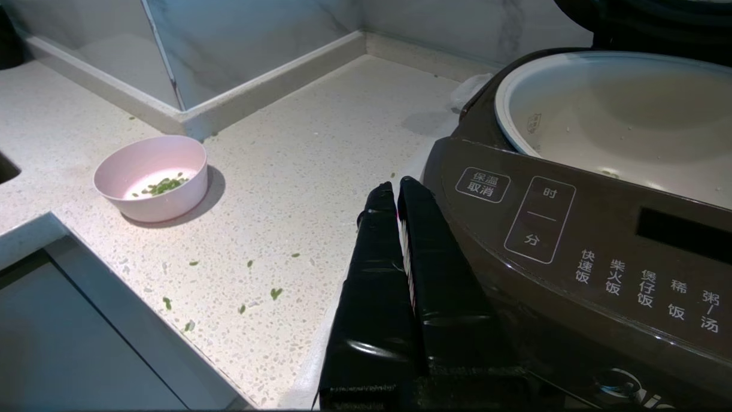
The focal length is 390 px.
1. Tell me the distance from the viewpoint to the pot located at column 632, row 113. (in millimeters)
365 millimeters
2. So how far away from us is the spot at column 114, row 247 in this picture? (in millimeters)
407 millimeters
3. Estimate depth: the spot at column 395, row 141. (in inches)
21.4 inches
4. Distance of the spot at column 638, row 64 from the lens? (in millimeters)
336 millimeters
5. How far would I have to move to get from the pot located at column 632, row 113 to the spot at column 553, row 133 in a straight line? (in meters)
0.073 meters
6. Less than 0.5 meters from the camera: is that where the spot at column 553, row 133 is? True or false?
True
